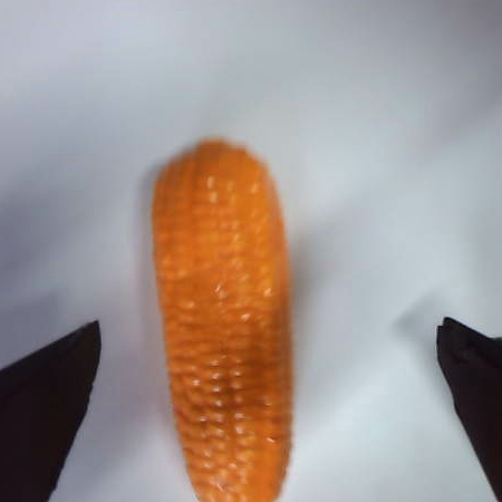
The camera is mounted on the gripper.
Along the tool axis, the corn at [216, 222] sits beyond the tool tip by 0.05 m.
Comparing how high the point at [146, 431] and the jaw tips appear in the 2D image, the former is lower.
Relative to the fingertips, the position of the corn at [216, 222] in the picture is higher.
